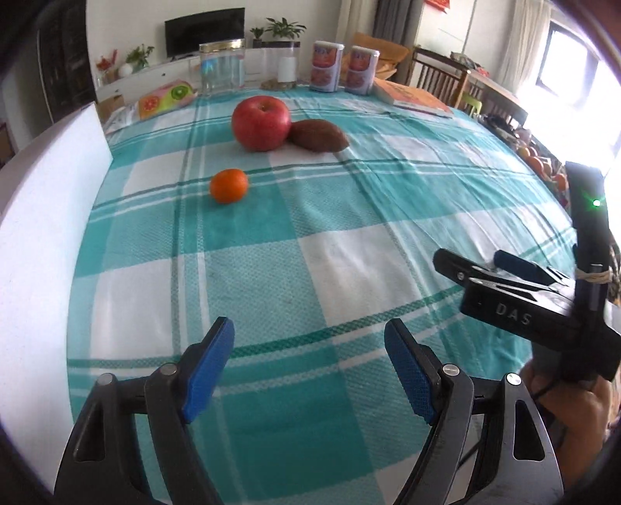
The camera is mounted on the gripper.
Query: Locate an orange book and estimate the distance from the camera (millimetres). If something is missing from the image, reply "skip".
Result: column 413, row 97, 442 mm
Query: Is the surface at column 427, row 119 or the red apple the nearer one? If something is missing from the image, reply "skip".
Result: red apple
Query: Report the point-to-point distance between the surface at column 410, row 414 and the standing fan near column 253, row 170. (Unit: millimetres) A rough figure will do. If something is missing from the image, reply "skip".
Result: skip
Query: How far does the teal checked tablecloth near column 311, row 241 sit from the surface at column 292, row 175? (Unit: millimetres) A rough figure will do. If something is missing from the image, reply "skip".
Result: 86
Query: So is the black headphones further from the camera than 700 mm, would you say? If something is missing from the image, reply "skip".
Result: skip
